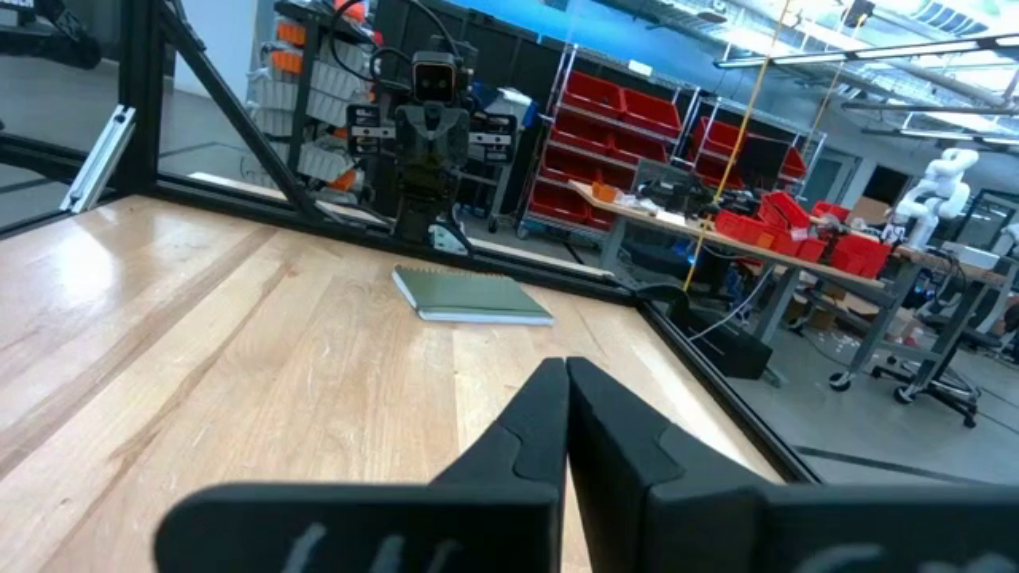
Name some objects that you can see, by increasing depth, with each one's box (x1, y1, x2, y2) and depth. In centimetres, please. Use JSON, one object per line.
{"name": "wooden workbench", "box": [0, 197, 777, 571], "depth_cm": 36.8}
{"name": "green spiral notebook", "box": [393, 266, 554, 325], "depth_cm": 59.9}
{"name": "wooden workbench", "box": [570, 181, 884, 288], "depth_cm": 251.1}
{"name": "red plastic bin", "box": [715, 210, 780, 248], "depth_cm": 269.0}
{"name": "red plastic bin", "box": [758, 191, 810, 229], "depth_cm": 273.6}
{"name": "black monitor", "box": [736, 135, 791, 191], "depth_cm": 402.2}
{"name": "red plastic bin", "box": [562, 72, 624, 119], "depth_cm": 424.1}
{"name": "red plastic bin", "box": [551, 111, 611, 154], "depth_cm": 430.7}
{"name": "red plastic bin", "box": [623, 89, 681, 138], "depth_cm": 433.9}
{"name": "red plastic bin", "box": [541, 148, 600, 185], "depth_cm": 437.4}
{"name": "red plastic bin", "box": [610, 132, 669, 164], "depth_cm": 438.6}
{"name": "red plastic bin", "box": [599, 166, 635, 193], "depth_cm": 442.6}
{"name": "red plastic bin", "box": [530, 181, 589, 224], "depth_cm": 446.0}
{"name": "red plastic bin", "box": [588, 207, 616, 231], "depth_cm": 449.5}
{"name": "red plastic bin", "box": [780, 148, 807, 181], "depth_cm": 457.5}
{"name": "red plastic bin", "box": [691, 118, 739, 158], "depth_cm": 464.8}
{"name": "red plastic bin", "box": [693, 158, 745, 189], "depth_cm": 466.4}
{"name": "metal storage rack", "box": [672, 97, 828, 196], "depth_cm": 505.8}

